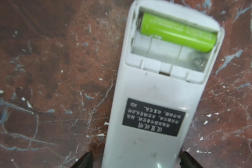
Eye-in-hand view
How far do the arm's fingertips sit from the white remote control at x=143, y=137?
[a] 2.1 in
[b] 3.3 in
[c] 5.3 in
[d] 1.3 in
[d]

